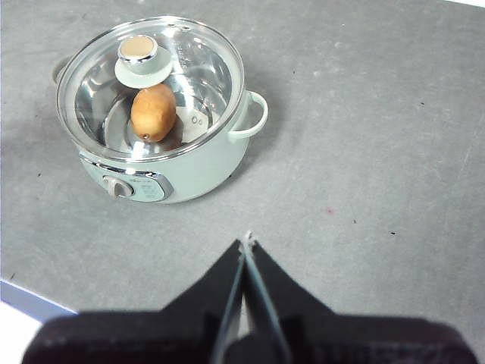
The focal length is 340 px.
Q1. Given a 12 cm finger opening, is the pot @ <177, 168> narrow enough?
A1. No

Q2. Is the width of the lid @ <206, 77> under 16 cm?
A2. No

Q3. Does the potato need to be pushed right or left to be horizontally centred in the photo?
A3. Right

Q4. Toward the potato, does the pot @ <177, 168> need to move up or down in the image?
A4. Up

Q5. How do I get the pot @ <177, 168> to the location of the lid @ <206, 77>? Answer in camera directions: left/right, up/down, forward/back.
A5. Right 2.2 cm, then up 13.9 cm, then forward 10.0 cm

